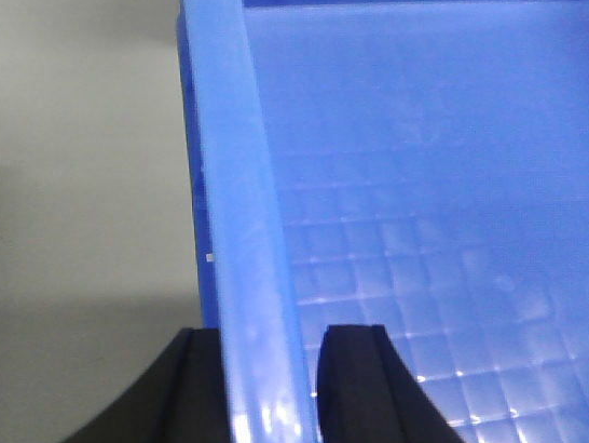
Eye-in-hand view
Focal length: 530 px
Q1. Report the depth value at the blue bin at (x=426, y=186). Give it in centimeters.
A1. 30.1 centimeters.

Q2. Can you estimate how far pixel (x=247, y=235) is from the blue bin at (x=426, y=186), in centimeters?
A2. 22.0 centimeters.

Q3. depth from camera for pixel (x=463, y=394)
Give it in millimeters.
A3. 263 millimeters.

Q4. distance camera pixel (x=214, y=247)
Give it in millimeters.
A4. 98 millimeters.

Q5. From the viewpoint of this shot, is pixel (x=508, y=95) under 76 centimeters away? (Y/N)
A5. Y.

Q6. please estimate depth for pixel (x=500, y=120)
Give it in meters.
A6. 0.325 meters.

